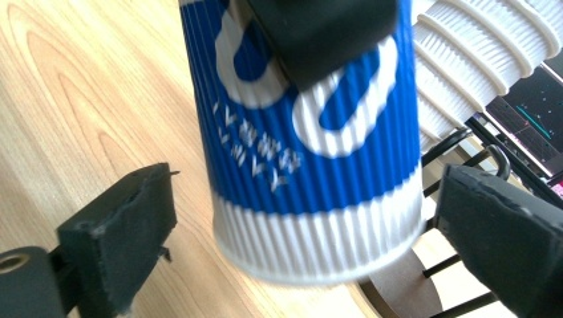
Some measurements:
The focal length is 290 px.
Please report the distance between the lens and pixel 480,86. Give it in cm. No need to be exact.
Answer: About 17 centimeters
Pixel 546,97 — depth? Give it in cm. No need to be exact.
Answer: About 150 centimeters
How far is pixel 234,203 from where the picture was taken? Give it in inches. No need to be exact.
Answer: About 3 inches
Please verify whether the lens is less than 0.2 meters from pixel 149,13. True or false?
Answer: False
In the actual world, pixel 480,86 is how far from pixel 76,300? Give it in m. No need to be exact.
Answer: About 0.21 meters
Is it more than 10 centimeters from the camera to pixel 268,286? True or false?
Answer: True
